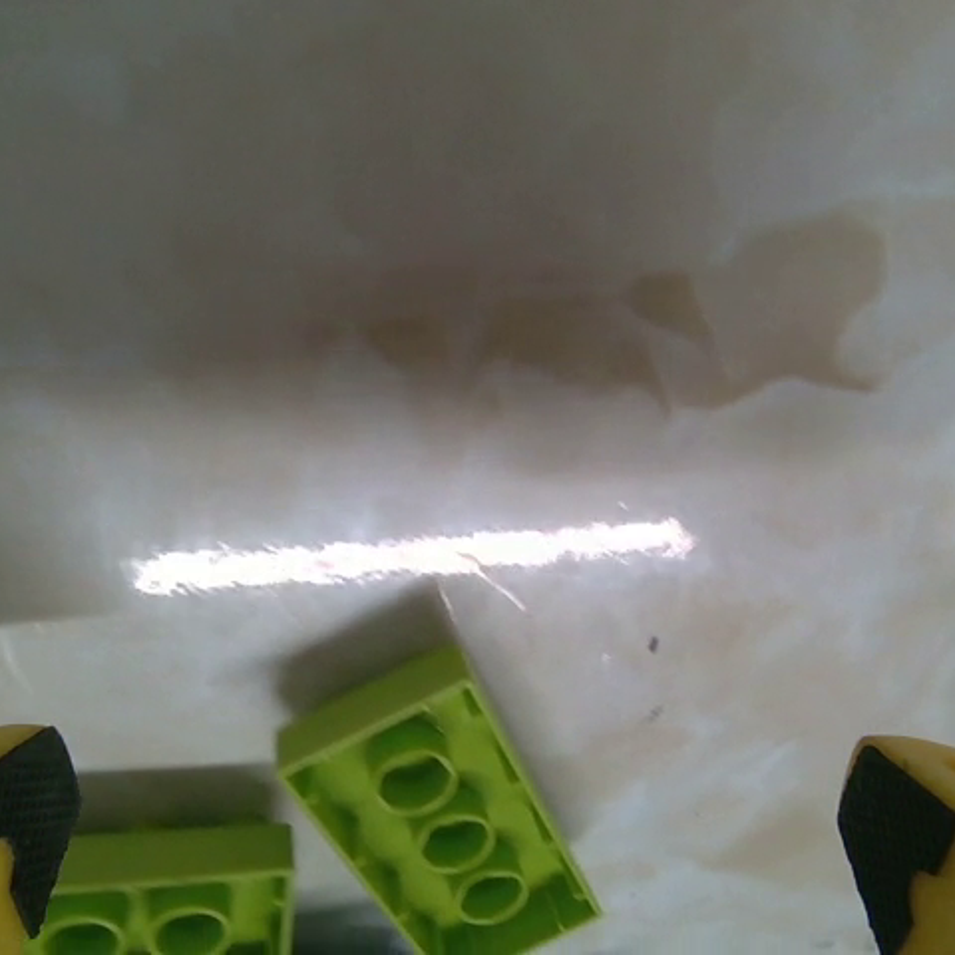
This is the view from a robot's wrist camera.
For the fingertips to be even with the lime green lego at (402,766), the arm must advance 0.02 metres.
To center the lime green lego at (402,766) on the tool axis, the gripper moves 0.01 metres left and 0.02 metres down.
